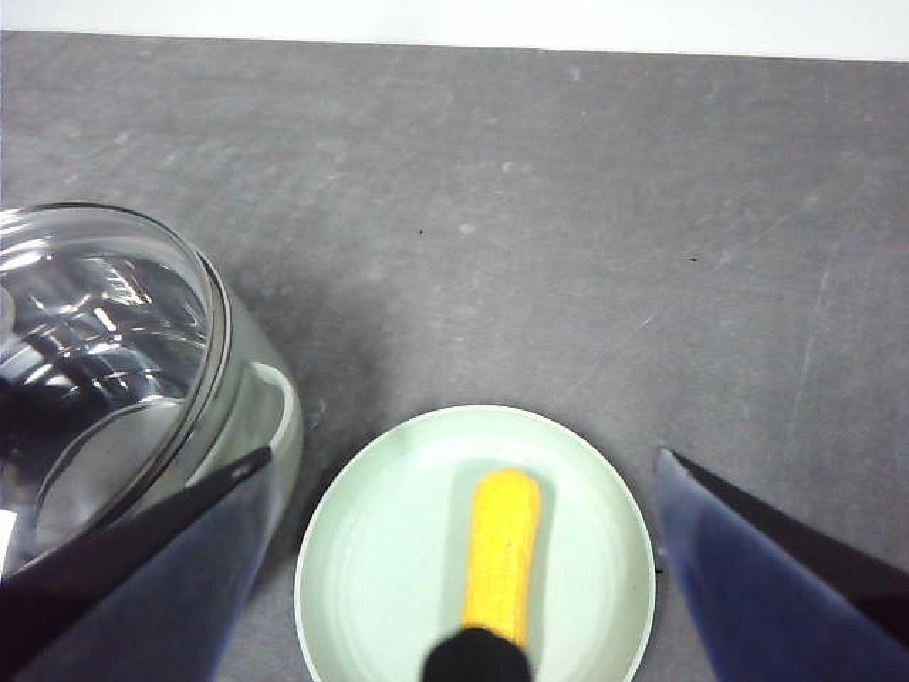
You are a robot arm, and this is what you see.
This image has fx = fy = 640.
Side of the plate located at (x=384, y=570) with respect to the end effector: left or right? left
Determine if the end effector, advanced 400 millimeters along its pointing direction, would still be short of the plate. no
